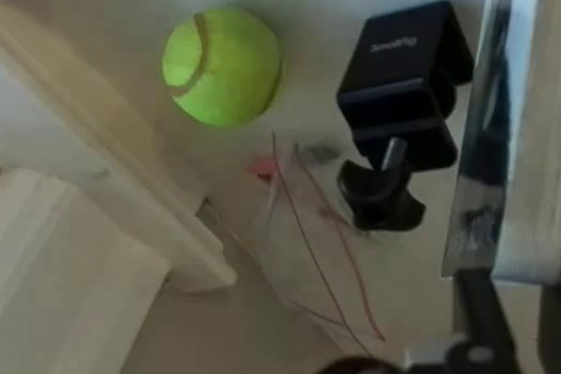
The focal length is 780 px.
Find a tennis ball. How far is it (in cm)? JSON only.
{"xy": [222, 66], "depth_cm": 40.5}
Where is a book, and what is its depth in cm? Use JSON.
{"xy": [546, 66], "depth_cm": 14.9}
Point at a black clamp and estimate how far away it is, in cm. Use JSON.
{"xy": [403, 87], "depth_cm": 36.7}
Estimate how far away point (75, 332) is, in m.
0.479
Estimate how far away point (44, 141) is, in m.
0.451
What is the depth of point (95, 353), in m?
0.488
